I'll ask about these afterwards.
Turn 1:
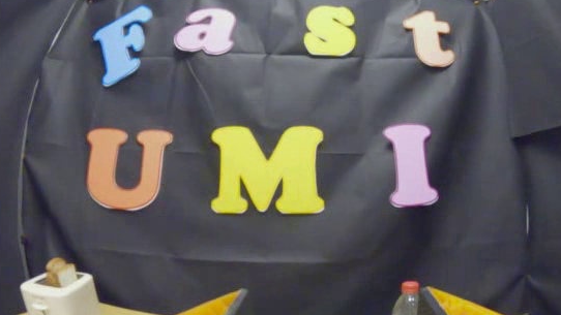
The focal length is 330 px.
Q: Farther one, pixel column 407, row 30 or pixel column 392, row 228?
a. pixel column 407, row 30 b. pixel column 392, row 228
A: a.
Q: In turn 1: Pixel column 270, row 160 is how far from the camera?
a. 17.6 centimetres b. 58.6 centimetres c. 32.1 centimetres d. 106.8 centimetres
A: d.
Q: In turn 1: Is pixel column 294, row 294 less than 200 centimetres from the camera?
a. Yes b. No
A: a.
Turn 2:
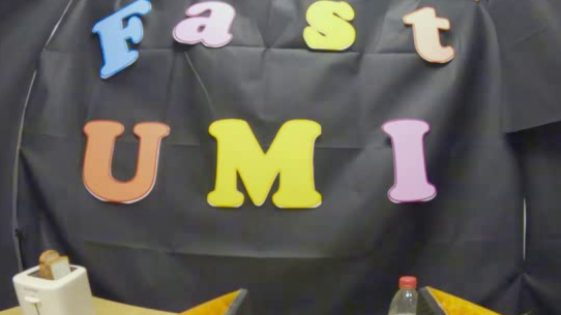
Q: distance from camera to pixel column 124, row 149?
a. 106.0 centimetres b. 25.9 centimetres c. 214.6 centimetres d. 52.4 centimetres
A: a.
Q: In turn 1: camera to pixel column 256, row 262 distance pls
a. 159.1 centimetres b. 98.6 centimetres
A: b.
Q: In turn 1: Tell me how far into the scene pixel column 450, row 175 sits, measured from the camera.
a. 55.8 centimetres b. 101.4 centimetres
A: b.
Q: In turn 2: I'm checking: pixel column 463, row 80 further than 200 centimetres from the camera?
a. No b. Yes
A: a.
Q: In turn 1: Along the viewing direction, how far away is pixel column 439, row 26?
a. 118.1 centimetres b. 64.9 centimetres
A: a.
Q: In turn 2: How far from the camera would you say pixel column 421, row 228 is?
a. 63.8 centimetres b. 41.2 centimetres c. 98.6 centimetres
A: c.
